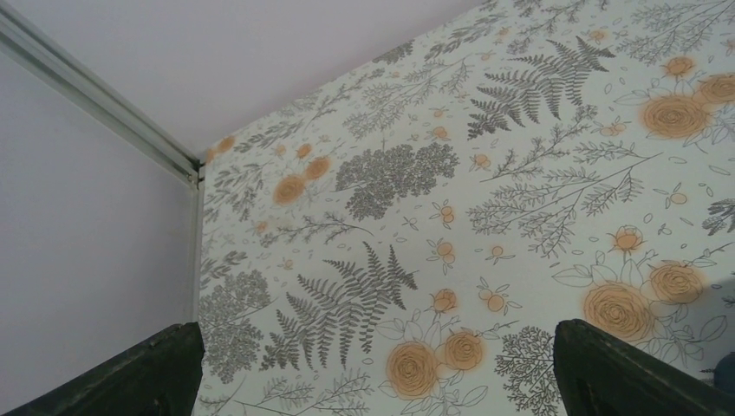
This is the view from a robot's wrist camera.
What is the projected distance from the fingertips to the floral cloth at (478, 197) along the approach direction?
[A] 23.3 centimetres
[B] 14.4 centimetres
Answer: [A] 23.3 centimetres
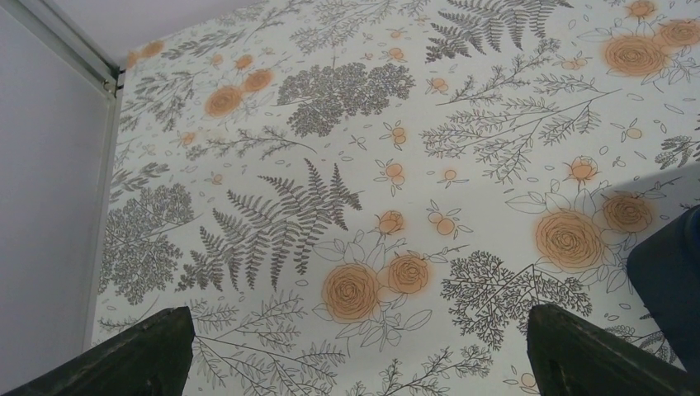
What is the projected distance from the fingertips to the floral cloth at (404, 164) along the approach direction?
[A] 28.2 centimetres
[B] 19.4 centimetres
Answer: [B] 19.4 centimetres
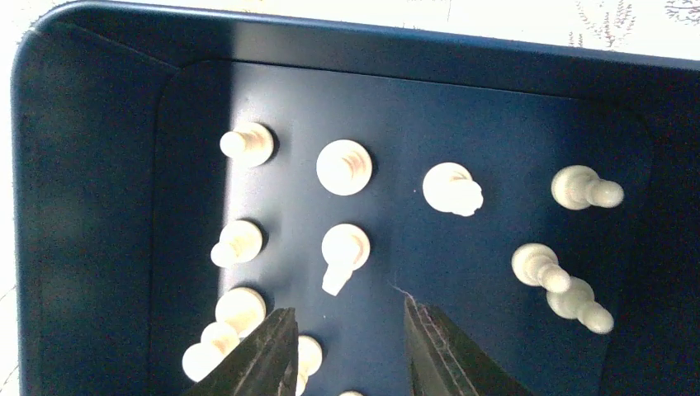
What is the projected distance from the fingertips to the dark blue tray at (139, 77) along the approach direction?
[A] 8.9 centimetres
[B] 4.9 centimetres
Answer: [B] 4.9 centimetres
